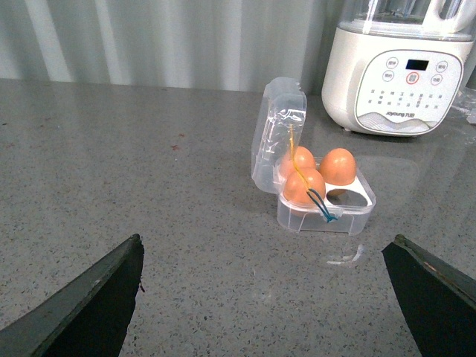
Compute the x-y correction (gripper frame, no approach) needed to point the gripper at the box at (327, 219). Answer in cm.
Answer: Move 7.9 cm right and 10.7 cm down.
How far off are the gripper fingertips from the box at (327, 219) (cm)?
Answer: Around 20.5 cm, I'd say.
